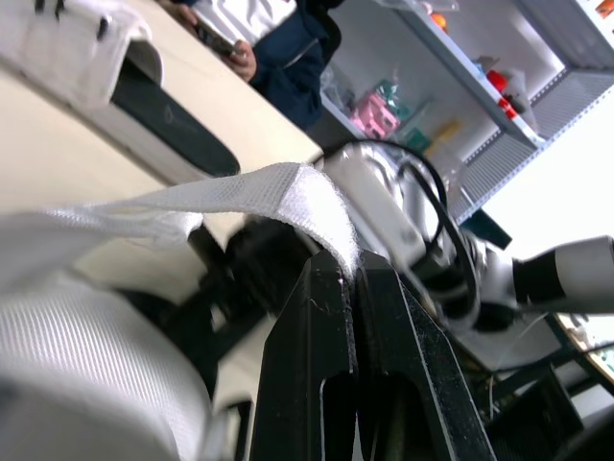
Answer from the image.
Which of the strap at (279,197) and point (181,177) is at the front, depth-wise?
The strap at (279,197) is nearer.
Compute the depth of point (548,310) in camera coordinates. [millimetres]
About 328 mm from the camera.
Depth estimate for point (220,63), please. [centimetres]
It's 65.6 cm away.
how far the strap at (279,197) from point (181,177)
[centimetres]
The distance is about 24.7 cm.
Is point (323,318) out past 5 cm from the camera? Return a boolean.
true
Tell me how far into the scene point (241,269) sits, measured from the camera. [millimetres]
Point (241,269) sits about 172 mm away.
